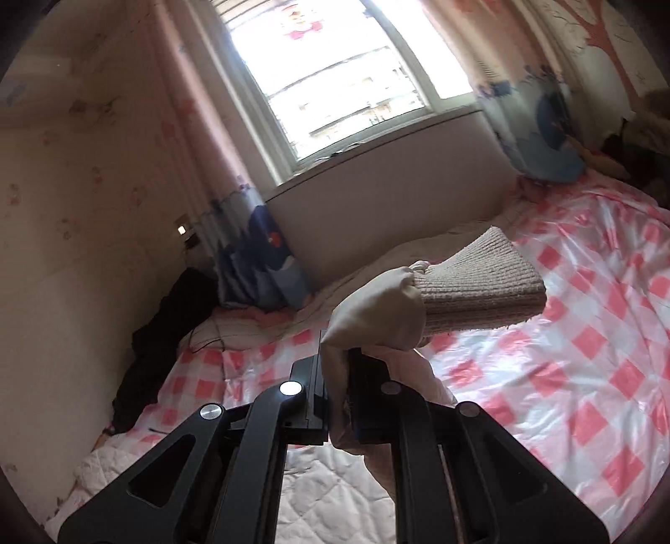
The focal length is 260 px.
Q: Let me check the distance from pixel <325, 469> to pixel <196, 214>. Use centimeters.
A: 84.8 centimeters
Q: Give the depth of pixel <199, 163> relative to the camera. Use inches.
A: 28.7 inches
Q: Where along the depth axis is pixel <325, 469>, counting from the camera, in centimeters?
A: 35.2 centimeters
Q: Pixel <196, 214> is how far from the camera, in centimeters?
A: 80.3 centimeters
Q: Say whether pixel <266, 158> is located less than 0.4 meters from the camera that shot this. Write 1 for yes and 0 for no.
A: 0
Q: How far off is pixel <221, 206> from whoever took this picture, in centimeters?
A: 78.1 centimeters
